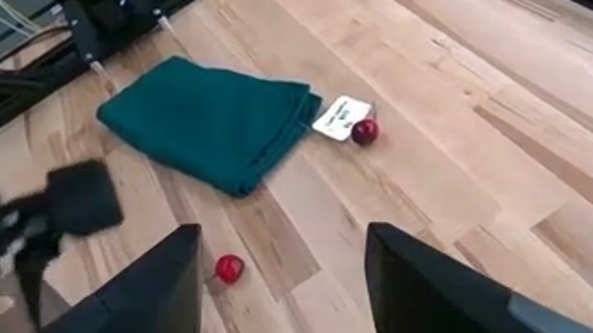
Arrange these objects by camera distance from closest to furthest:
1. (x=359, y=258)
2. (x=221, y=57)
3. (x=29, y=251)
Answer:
1. (x=29, y=251)
2. (x=359, y=258)
3. (x=221, y=57)

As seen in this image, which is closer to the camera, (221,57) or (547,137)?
(547,137)

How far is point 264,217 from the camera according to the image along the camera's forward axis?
0.483m

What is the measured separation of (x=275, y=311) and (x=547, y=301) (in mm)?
185

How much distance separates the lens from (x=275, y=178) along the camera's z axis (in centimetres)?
50.5

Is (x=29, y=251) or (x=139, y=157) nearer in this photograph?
(x=29, y=251)

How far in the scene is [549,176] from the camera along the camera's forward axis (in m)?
0.424

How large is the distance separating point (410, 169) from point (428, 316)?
392 millimetres

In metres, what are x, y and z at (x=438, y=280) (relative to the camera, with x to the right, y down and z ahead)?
(0.020, 0.016, 0.081)

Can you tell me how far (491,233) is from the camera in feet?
1.350

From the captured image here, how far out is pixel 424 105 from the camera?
50.1cm

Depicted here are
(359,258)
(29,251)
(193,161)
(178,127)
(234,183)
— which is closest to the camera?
(29,251)

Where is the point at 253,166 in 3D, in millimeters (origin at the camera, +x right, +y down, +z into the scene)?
(-40, 0, 508)

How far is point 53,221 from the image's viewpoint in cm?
29.9

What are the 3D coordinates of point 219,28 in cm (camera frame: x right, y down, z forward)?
(-9.7, -17.2, 67.9)

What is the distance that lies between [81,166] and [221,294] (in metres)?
0.179

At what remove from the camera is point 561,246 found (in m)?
0.391

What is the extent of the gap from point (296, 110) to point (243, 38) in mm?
172

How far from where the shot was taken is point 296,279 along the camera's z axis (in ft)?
1.436

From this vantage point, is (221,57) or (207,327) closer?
(207,327)

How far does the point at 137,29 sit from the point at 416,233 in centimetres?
47.9

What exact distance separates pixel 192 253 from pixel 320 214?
38.0 centimetres

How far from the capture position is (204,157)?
53.8cm
